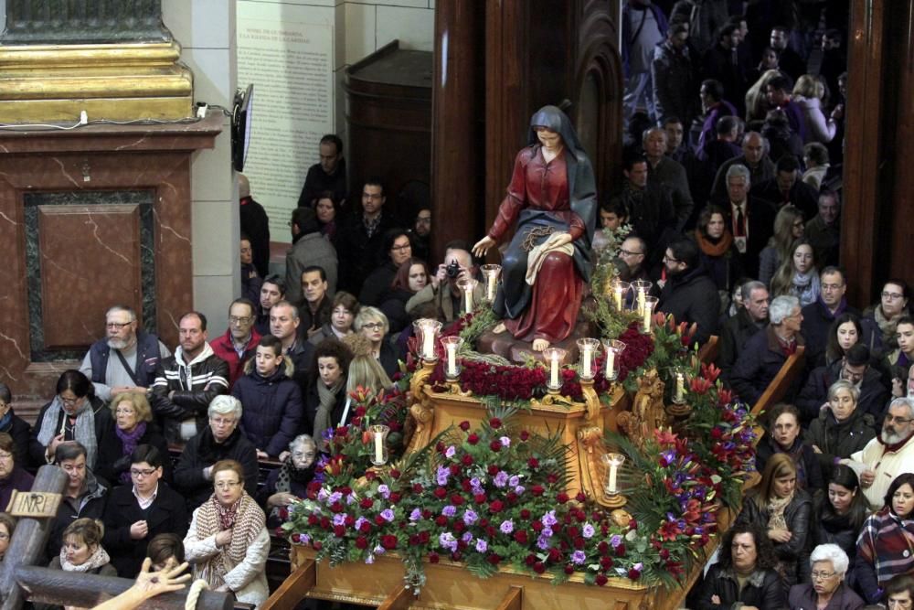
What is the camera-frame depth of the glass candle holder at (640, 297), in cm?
1288.3
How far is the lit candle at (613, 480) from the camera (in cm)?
1146.1
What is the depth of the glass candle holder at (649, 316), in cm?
1278.1
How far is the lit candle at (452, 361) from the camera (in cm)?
1176.6
